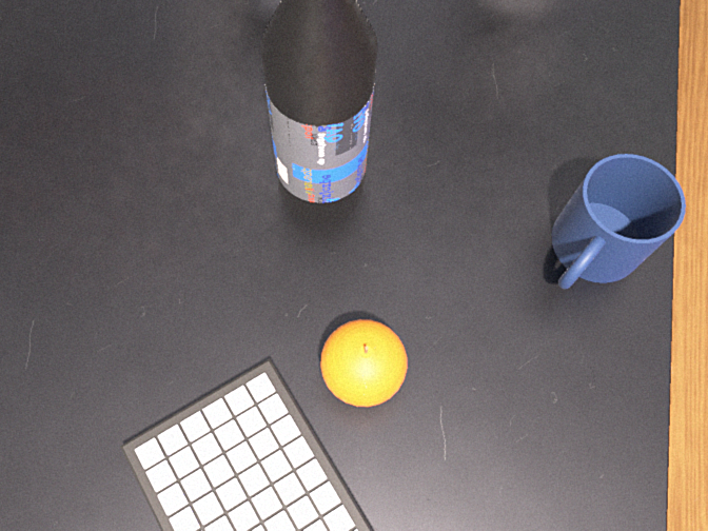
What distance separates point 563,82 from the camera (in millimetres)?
676

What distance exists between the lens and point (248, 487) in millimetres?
506

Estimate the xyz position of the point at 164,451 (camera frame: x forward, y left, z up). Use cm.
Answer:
(51.6, 14.2, -13.9)

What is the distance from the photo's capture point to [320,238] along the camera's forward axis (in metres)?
0.60

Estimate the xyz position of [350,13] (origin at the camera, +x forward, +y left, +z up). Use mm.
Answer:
(413, 2, 149)

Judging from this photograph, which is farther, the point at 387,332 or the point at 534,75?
the point at 534,75

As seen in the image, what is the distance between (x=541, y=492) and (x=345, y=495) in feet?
0.48

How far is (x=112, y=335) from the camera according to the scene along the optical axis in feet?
1.85

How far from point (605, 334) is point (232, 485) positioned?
1.051 feet

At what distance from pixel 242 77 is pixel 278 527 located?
0.41 meters

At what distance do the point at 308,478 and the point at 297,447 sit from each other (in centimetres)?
2.4

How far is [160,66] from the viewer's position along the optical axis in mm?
668

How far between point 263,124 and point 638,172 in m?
0.33

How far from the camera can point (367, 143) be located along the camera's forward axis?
540 millimetres

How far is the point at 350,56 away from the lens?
0.43 m

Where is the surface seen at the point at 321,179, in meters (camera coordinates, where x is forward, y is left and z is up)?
(0.538, 0.025, 0.066)

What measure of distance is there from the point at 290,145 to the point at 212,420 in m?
0.21

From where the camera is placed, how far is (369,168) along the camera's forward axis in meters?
0.63

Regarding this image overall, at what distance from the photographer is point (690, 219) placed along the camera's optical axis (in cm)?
146.2

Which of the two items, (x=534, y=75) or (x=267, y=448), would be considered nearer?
(x=267, y=448)
